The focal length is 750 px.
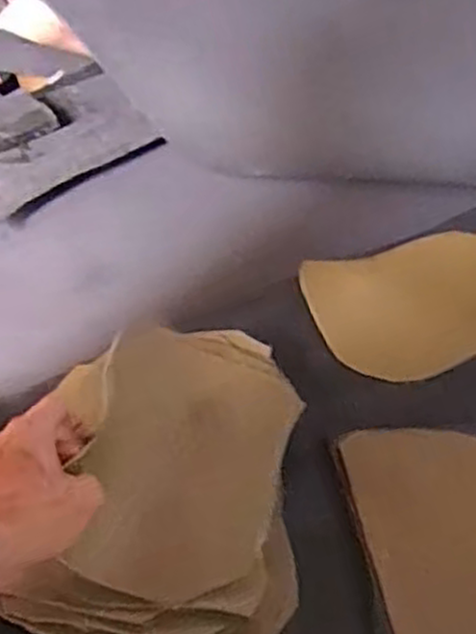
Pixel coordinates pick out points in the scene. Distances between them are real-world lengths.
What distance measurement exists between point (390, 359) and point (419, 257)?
147mm

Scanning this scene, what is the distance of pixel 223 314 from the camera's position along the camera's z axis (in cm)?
81.4

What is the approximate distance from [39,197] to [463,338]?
0.499 metres

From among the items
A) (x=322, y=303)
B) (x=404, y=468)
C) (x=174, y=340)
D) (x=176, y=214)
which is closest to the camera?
(x=404, y=468)

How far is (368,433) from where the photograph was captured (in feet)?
2.176

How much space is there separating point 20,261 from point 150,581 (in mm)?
439

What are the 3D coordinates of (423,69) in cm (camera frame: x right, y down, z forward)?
(22.0, -28.8, 90.6)

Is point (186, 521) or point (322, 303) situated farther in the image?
point (322, 303)

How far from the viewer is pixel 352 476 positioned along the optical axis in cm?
63.4

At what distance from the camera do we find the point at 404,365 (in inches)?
29.64

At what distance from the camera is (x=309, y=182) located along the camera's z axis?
0.909 metres

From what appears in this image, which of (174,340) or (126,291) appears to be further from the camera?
(126,291)

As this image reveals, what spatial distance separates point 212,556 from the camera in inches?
21.40

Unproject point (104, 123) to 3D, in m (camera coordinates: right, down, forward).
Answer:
(-0.155, -0.225, 0.946)

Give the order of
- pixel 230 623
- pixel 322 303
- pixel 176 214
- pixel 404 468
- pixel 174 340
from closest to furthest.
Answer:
pixel 230 623 < pixel 404 468 < pixel 174 340 < pixel 322 303 < pixel 176 214

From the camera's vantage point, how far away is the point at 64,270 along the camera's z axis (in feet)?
2.760

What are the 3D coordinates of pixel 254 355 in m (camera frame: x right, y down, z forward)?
(0.016, 0.037, 0.701)

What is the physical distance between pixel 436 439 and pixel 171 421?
0.236m

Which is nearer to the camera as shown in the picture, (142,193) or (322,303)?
(322,303)

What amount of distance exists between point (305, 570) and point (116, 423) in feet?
0.658

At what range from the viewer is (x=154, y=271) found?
85.0cm

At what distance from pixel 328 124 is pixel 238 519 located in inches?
20.52

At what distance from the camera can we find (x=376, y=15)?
0.907m
